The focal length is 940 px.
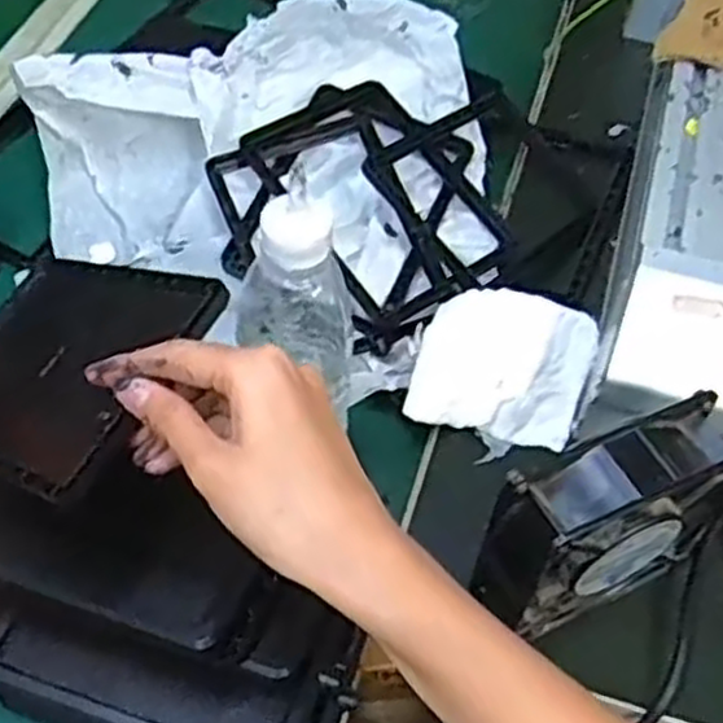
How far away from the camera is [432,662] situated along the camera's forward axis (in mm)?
327

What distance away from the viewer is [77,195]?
65.4 cm

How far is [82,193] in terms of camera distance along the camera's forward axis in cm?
65.6

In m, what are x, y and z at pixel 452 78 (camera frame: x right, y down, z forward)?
(0.064, -0.199, 0.676)

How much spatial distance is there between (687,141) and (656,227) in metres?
0.078

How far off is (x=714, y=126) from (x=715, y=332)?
15.4 cm

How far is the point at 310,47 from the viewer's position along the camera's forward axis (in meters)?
0.659

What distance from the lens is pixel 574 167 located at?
0.702 metres

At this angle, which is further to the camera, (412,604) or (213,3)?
(213,3)

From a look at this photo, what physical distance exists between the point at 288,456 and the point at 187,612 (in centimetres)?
12.4

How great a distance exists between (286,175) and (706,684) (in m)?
0.405

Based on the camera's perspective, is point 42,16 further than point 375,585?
Yes

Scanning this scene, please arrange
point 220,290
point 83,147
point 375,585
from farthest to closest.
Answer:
1. point 83,147
2. point 220,290
3. point 375,585

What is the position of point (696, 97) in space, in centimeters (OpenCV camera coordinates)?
(20.4, -16.0, 58.9)

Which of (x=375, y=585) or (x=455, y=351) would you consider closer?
(x=375, y=585)

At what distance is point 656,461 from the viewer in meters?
0.421

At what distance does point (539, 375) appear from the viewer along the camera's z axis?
563mm

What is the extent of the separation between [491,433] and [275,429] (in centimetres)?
24.7

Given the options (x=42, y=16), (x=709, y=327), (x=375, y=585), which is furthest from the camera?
(x=42, y=16)

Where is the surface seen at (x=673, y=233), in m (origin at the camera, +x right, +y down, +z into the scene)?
(0.168, -0.068, 0.515)

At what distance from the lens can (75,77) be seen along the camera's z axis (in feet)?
1.979

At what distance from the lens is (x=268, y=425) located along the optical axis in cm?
33.8

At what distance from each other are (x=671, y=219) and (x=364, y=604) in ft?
1.001
